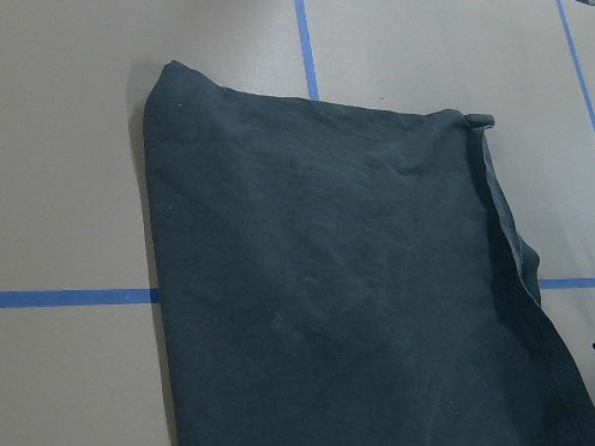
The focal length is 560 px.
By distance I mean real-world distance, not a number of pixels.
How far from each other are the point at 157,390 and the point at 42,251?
0.113m

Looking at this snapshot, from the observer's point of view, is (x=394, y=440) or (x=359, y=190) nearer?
(x=394, y=440)

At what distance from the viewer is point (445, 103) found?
1.889ft

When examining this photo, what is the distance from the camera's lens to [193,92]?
1.371 feet

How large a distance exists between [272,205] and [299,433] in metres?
0.164

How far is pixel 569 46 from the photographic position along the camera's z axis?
0.721m

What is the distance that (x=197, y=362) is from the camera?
1.193ft

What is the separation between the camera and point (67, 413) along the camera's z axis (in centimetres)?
32.9

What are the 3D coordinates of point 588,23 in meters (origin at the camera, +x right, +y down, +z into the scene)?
(0.402, -0.277, 0.764)

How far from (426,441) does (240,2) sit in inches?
15.67

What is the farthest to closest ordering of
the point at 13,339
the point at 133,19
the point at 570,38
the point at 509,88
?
the point at 570,38 > the point at 509,88 > the point at 133,19 > the point at 13,339

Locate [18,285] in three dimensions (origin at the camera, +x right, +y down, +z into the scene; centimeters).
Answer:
(-16.8, 3.8, 34.3)

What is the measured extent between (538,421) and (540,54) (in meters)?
0.448

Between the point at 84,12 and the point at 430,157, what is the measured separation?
0.314m

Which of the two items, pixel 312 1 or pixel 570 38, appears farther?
pixel 570 38

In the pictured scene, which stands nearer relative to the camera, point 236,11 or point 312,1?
point 236,11

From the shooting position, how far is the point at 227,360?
1.217ft

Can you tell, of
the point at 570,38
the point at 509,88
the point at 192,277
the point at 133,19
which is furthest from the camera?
the point at 570,38

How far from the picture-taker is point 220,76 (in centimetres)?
46.4

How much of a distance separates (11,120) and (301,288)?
0.733ft

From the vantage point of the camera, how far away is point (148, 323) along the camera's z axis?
1.207 ft

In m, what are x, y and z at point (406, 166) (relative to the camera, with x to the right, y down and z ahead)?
(0.099, -0.052, 0.509)

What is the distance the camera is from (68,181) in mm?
379
